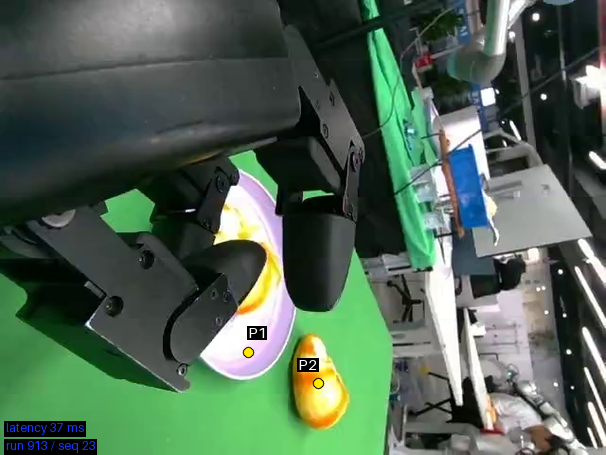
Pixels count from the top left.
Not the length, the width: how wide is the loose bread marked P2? 5.8 cm
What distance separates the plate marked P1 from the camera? 36.2 cm
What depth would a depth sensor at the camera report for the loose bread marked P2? 41.1 cm
